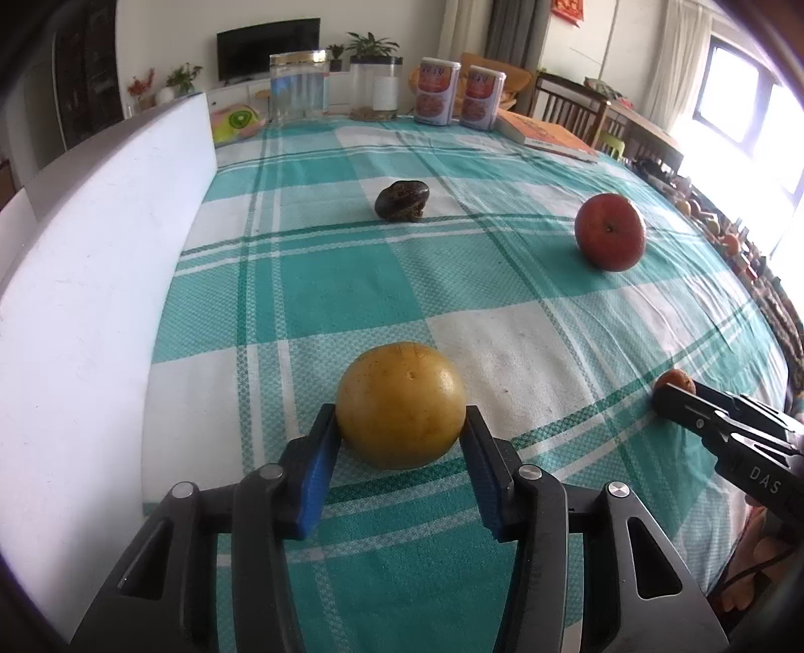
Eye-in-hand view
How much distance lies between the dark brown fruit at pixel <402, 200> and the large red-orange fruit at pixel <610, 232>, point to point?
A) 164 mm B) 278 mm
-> A
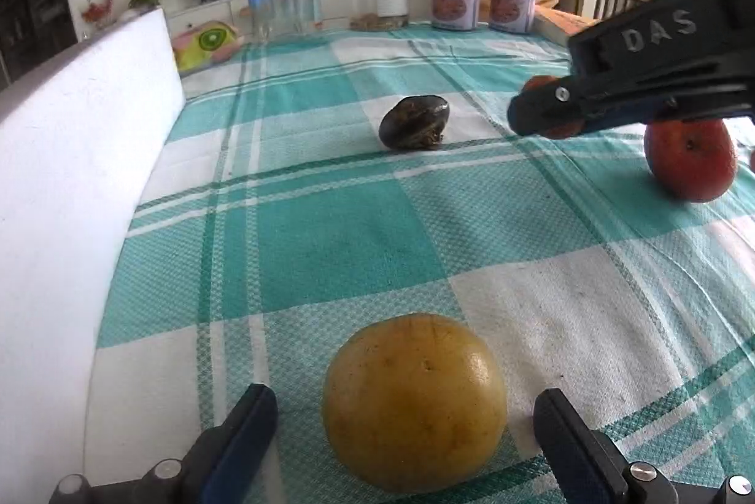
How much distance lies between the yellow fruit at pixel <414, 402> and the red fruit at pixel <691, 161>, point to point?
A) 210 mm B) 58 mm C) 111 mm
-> A
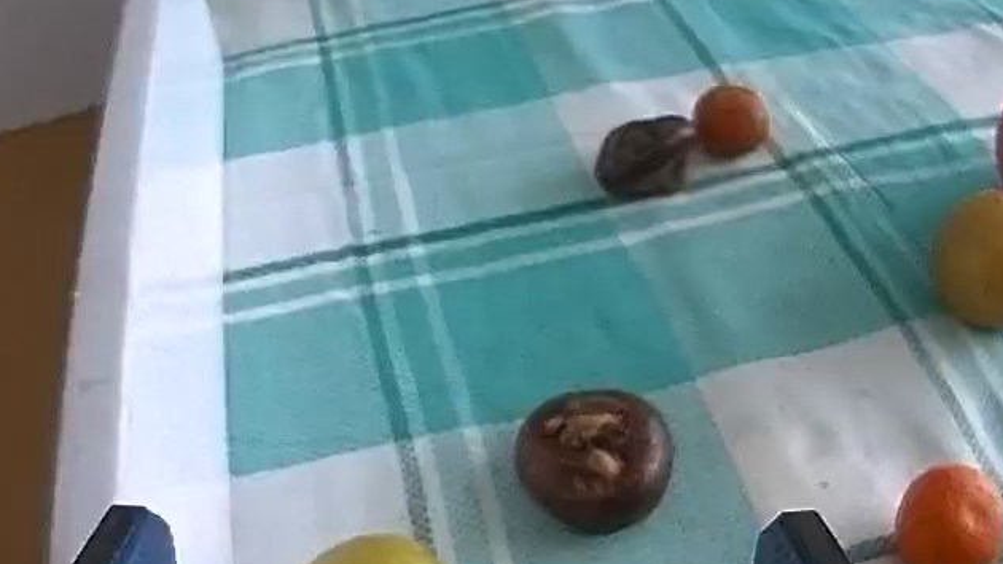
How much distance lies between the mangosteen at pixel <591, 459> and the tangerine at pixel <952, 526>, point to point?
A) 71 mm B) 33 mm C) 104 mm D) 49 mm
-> C
